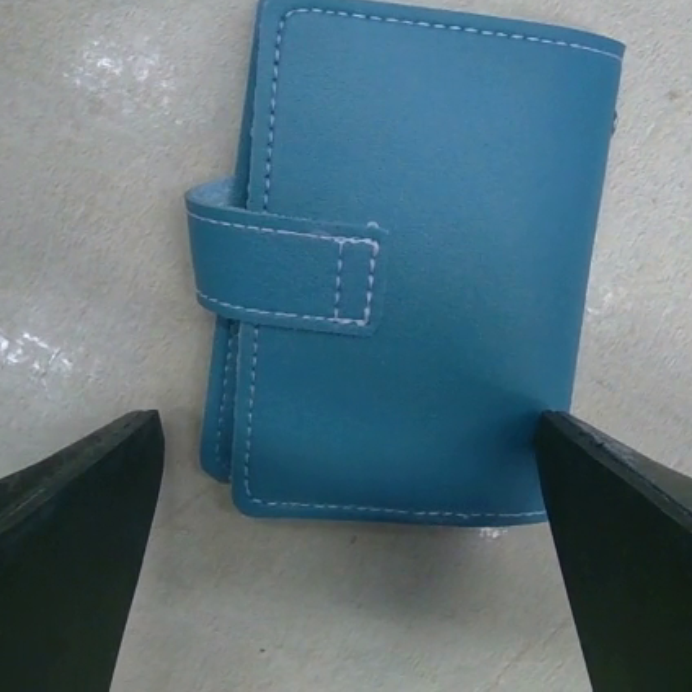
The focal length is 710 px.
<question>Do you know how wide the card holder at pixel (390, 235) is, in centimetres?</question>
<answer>8 centimetres</answer>
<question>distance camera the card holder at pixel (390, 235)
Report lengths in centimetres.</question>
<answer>14 centimetres</answer>
